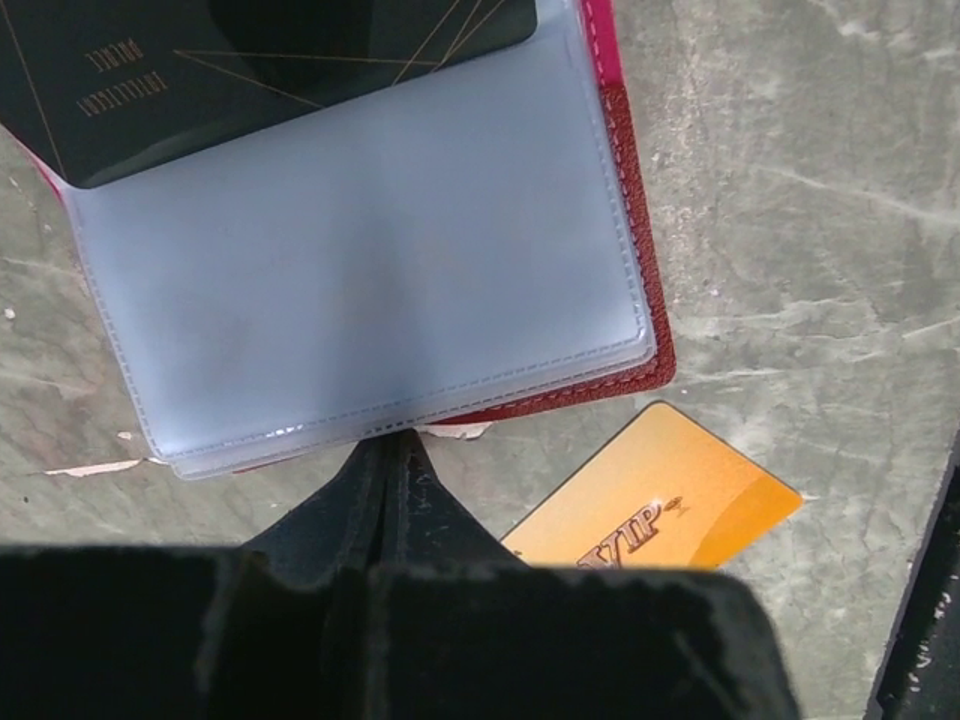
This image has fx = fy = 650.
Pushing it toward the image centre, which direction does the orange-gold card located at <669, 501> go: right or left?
left

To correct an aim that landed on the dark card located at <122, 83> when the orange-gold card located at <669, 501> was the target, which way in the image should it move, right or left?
right

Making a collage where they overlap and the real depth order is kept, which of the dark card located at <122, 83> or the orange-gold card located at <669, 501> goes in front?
the dark card

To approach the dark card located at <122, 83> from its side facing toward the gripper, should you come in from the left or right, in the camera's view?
right

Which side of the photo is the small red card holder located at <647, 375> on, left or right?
right

